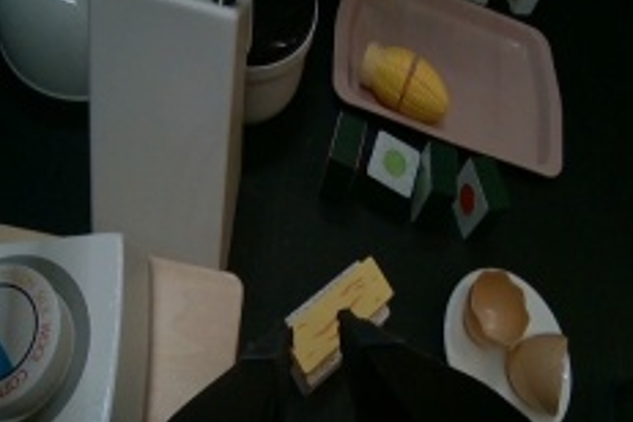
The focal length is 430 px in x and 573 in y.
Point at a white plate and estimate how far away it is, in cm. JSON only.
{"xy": [483, 365], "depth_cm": 29.4}
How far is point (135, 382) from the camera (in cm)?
13.6
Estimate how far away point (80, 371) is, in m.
0.121
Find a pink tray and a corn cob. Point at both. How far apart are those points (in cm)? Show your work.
Pink tray: pixel (497, 72), depth ≈ 41.3 cm
Corn cob: pixel (401, 80), depth ≈ 33.9 cm
Offset across the image ≈ 11.4 cm
Depth offset = 41.3 − 33.9 = 7.4 cm
Total distance = √(offset across the image² + depth offset²) = √(11.4² + 7.4²) = 13.6 cm
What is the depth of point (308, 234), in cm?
31.7
